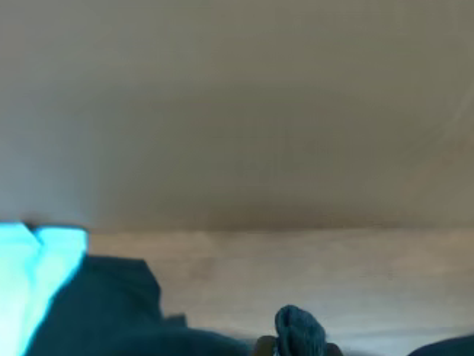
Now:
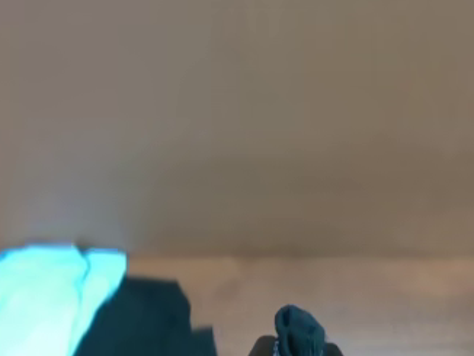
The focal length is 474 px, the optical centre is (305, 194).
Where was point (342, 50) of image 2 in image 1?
out of view
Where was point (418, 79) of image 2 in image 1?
[430, 33]
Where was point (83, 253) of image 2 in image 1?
[34, 231]
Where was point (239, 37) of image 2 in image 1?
out of view
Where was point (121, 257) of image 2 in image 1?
[80, 235]
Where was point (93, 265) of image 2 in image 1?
[47, 244]
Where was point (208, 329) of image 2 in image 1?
[180, 316]
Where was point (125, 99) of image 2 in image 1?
[64, 55]
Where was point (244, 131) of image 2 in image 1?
[217, 95]
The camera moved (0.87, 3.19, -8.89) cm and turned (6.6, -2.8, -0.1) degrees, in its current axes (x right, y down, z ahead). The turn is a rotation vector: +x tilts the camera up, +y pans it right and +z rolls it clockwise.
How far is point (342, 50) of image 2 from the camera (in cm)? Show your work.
Same point in image 1: out of view, so can't triangulate
Depth: about 47.4 cm
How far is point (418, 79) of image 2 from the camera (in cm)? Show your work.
Same point in image 1: (430, 33)
Lens distortion: small
Corrected for the turn = (430, 33) rotated by (-6.6, 2.8, 0.1) degrees = (451, 90)
Parallax in x = 451 - 418 = 33 px
Pixels from centre = 451 - 305 = 146 px
Depth = (focal length * move right - pixels from centre * move ahead) / parallax = (474 * 0.87 - 146 * (-8.89)) / 33 = (412.38 - (-1297.94)) / 33 = 1710.32 / 33 = 51.8 cm
